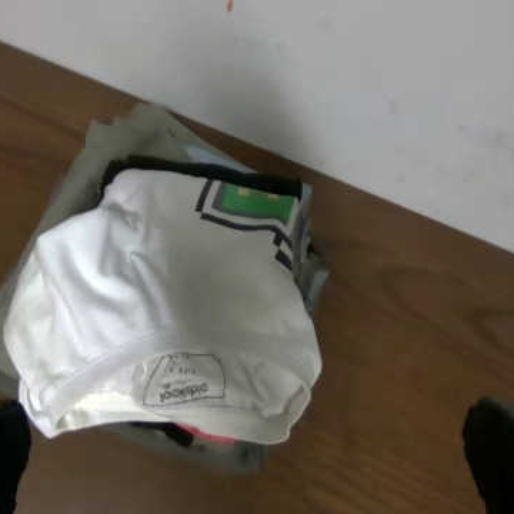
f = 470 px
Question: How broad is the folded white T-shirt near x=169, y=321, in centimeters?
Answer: 22.2 centimeters

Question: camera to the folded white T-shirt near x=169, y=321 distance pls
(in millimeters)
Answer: 335 millimeters

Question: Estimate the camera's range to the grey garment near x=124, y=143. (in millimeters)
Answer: 459 millimeters

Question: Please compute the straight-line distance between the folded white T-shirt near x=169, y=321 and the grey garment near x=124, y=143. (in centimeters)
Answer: 21.2 centimeters

